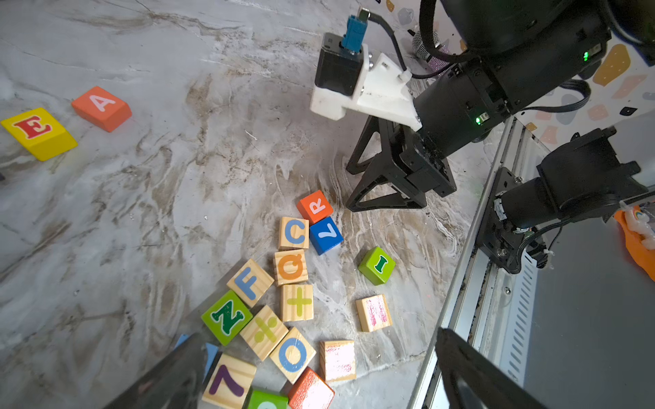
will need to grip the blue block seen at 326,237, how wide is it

32 mm

